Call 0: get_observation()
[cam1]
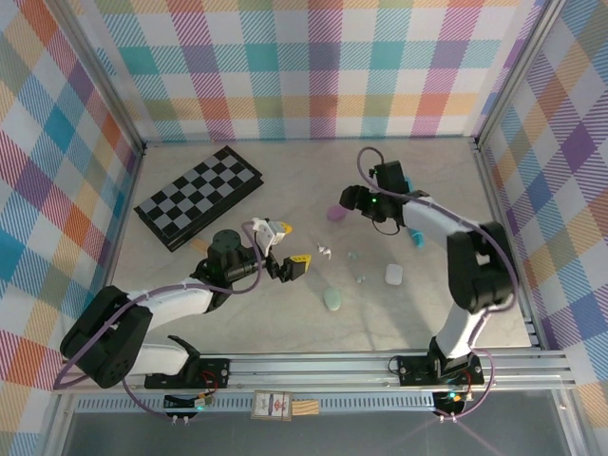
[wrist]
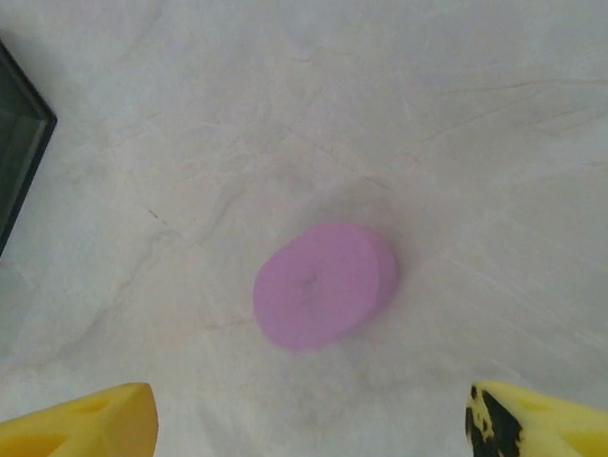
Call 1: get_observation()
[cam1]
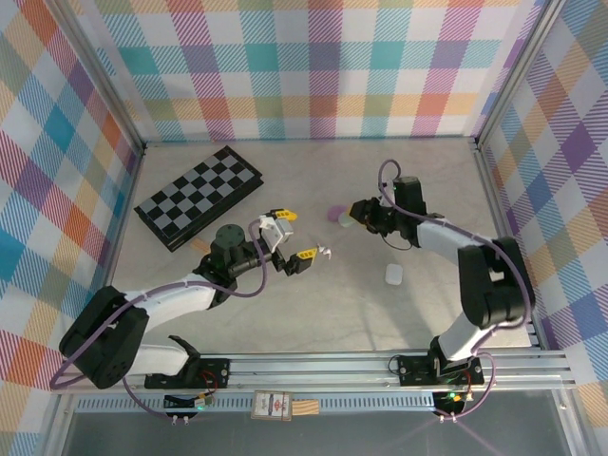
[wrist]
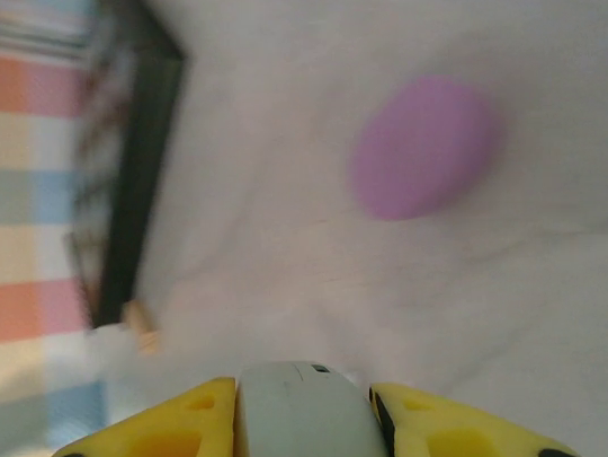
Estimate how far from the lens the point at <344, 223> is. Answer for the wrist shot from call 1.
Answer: About 22.1 centimetres.
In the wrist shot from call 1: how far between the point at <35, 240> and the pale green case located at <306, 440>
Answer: About 75.2 centimetres.
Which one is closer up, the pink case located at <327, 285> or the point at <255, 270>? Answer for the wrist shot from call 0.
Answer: The pink case located at <327, 285>.
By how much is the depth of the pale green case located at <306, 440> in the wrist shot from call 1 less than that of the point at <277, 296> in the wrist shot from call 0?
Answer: 10.9 centimetres.
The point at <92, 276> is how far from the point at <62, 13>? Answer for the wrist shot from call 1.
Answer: About 42.1 centimetres.
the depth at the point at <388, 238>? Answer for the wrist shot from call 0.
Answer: About 17.8 centimetres.
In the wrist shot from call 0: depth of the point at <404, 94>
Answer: About 17.7 centimetres.
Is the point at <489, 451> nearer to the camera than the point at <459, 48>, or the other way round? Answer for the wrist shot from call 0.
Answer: The point at <489, 451>.
